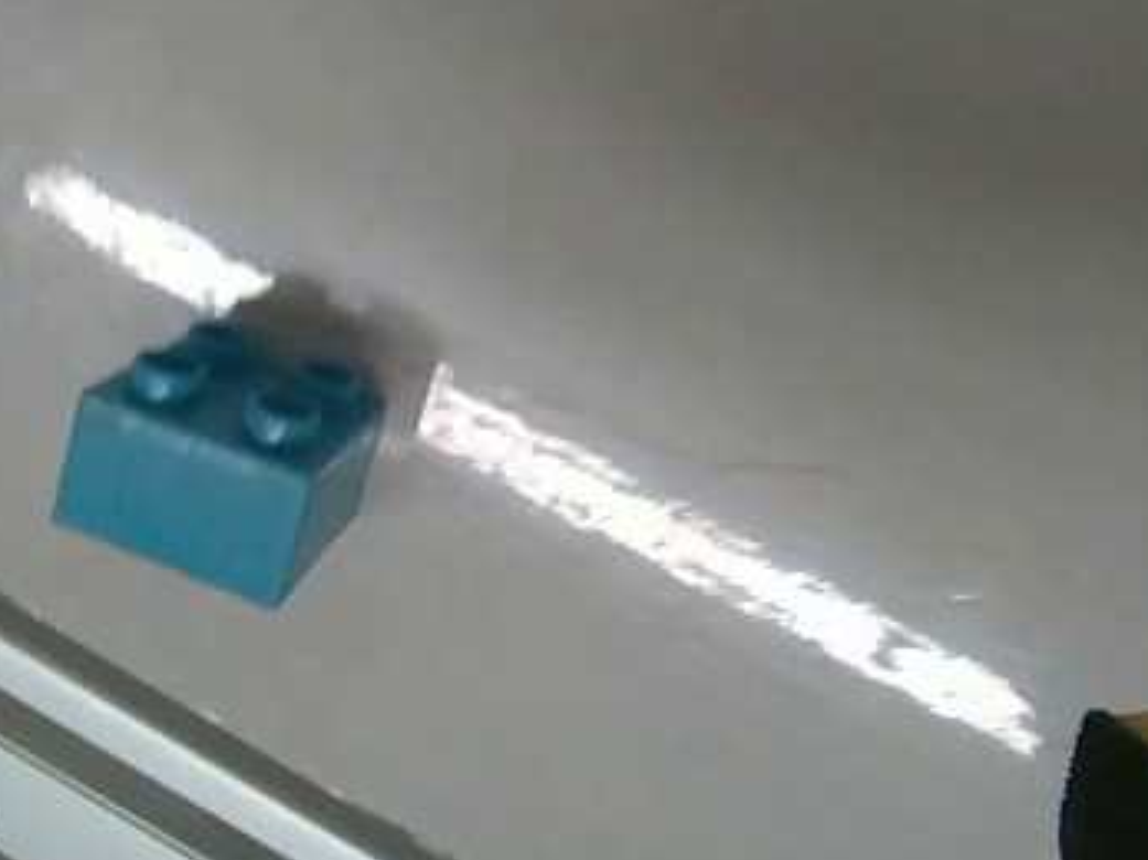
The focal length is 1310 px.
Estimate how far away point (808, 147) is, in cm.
16.8
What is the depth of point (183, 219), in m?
0.189
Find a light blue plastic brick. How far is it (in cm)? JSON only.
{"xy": [216, 461], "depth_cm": 16.1}
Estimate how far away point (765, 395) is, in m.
0.176
